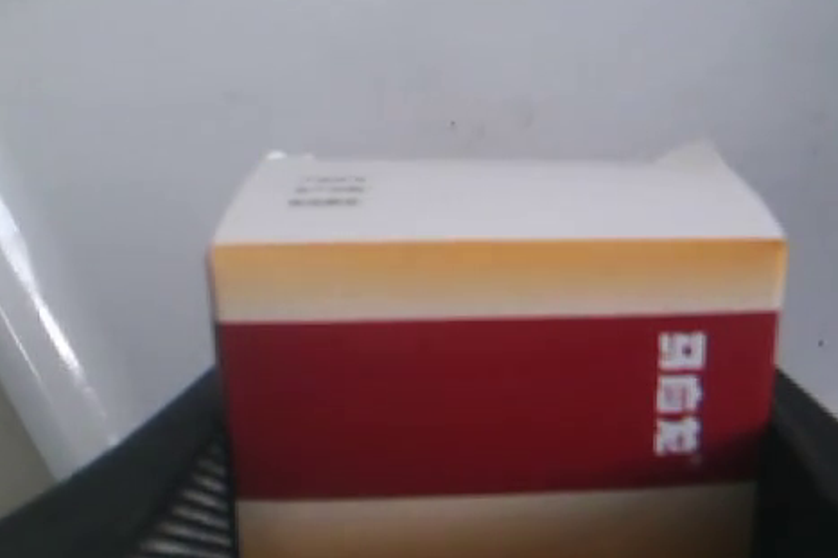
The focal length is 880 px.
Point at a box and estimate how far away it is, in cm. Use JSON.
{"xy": [496, 366], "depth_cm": 8.9}
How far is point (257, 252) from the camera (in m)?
0.085
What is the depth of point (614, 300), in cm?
8.9
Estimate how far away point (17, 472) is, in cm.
20.0
